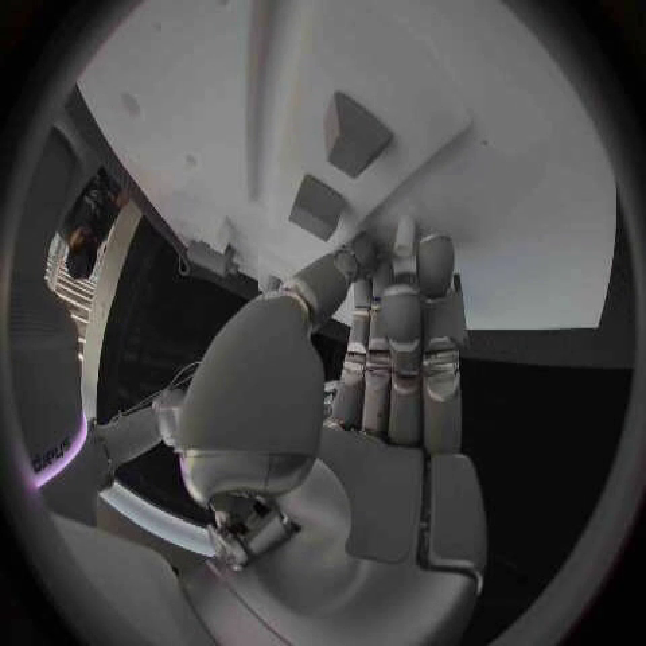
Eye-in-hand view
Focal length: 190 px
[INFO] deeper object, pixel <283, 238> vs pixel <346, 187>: pixel <283, 238>
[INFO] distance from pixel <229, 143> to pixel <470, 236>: 5.2 inches
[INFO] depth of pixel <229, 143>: 2.5 inches
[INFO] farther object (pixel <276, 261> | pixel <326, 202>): pixel <276, 261>
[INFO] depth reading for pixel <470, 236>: 3.0 inches
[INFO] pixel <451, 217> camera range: 2.8 inches
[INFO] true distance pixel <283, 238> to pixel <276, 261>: 2.0 inches
